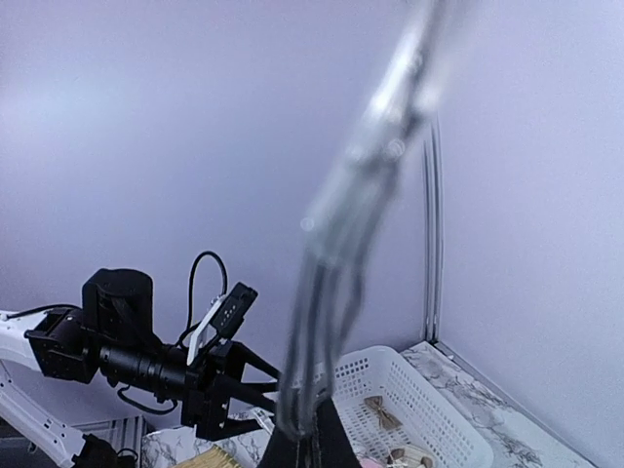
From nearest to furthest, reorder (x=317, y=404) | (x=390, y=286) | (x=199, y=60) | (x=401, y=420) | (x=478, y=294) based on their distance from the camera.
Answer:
1. (x=317, y=404)
2. (x=199, y=60)
3. (x=401, y=420)
4. (x=478, y=294)
5. (x=390, y=286)

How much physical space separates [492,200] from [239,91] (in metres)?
0.495

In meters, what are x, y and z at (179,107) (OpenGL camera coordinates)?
(-0.208, 0.208, -0.516)

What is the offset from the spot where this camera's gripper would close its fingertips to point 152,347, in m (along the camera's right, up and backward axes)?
(-0.148, -0.062, -0.199)

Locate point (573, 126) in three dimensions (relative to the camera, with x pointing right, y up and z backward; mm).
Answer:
(386, 150, -357)

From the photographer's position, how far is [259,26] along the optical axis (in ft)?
1.703

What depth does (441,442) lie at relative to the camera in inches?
17.89

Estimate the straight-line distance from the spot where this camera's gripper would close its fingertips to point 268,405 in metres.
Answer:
0.218

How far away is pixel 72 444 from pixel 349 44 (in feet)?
2.777

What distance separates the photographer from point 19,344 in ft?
0.881

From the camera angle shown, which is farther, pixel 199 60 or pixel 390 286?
pixel 390 286

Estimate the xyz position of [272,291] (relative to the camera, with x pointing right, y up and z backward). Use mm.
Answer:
(-61, -117, -651)

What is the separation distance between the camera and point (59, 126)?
452 mm

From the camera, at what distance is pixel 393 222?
707mm

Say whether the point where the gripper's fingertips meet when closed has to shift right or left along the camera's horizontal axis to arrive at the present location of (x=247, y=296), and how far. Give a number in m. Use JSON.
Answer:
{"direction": "left", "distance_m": 0.055}

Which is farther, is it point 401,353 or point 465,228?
point 401,353

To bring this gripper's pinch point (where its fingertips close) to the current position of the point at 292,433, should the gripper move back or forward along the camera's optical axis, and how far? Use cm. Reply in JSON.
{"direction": "back", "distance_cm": 2.5}

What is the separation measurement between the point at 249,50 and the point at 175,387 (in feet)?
1.726

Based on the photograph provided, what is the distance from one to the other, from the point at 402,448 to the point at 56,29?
943 mm

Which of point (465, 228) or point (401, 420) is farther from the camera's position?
point (465, 228)

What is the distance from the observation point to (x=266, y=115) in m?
0.566

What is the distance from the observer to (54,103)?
0.437 metres

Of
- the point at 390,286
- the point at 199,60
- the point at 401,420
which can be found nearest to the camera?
the point at 199,60

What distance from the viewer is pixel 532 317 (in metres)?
0.492

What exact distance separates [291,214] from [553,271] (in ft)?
1.567

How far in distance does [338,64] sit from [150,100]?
0.348 metres

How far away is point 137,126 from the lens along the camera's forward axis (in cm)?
50.0
